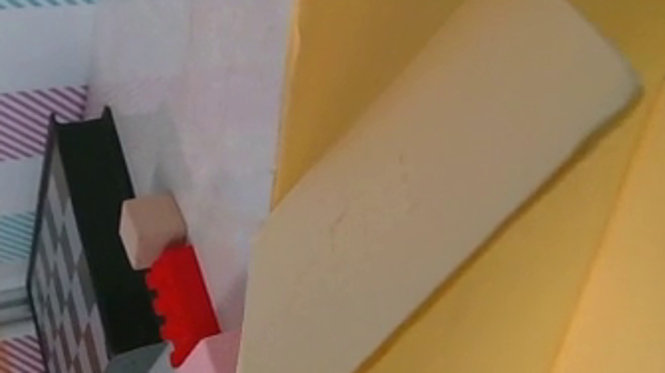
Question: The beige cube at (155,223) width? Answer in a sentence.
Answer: In reality, the beige cube at (155,223) is 4 cm wide.

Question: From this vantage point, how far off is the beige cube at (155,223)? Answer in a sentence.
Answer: The camera sees the beige cube at (155,223) at a depth of 45 cm.

